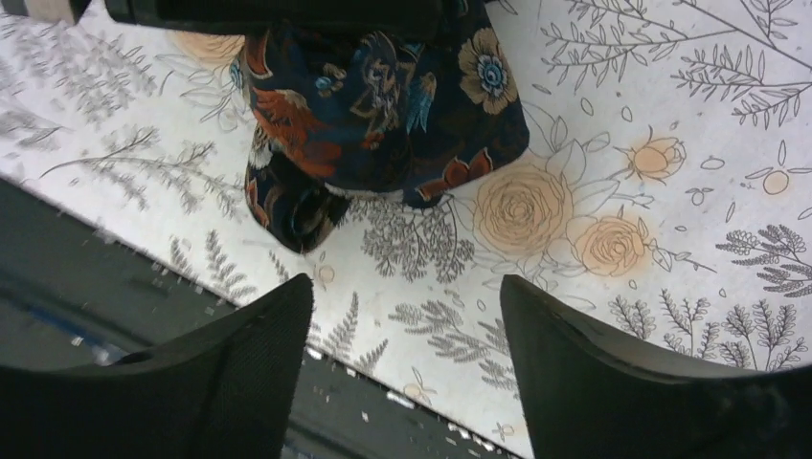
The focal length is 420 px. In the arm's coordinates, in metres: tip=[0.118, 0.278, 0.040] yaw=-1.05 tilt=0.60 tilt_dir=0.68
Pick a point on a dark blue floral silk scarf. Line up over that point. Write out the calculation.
Dark blue floral silk scarf: pixel (390, 119)
Where the gripper would land: (417, 253)
Offset right in the image ≈ -0.003 m
Offset up in the image ≈ 0.058 m
Image right, in the arm's axes = (cos(yaw), sin(yaw)) = (cos(-1.05), sin(-1.05)) = (0.498, -0.867)
Image up, in the arm's axes = (-sin(yaw), cos(yaw)) = (0.867, 0.498)
Move = offset right × image right + offset up × image up = -0.003 × (0.498, -0.867) + 0.058 × (0.867, 0.498) = (0.049, 0.031) m
Target = tip + move = (0.118, 0.278) + (0.049, 0.031) = (0.167, 0.309) m
Distance to move = √(0.049² + 0.031²) = 0.058 m
Lined up before moving (within 0.02 m)? 0.058 ≥ 0.02, so no
